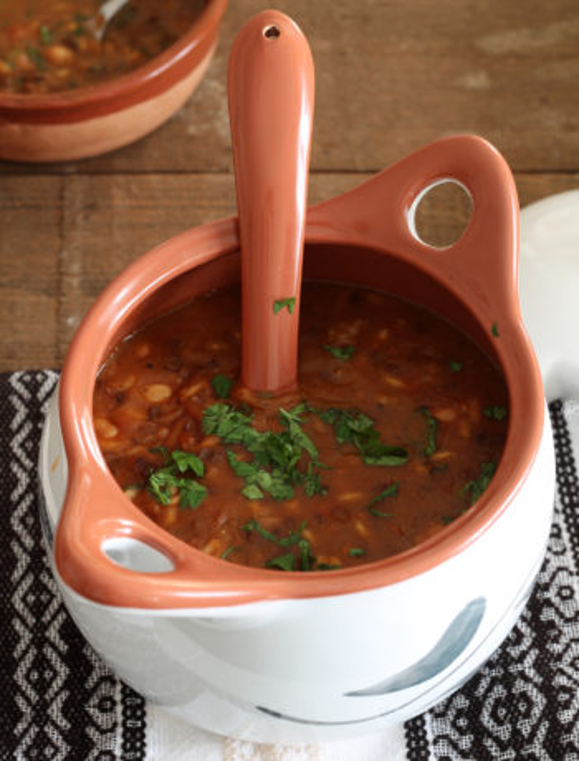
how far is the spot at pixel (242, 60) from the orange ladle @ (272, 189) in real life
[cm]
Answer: 6.0 centimetres.
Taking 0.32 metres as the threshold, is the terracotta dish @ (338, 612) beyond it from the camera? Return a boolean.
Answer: True
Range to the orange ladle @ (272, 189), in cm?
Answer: 77.9 centimetres.
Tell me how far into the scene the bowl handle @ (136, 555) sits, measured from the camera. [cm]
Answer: 70.9 centimetres.
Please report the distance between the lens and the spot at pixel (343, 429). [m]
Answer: 0.792 metres.
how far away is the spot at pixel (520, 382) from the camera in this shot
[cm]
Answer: 74.9 centimetres.
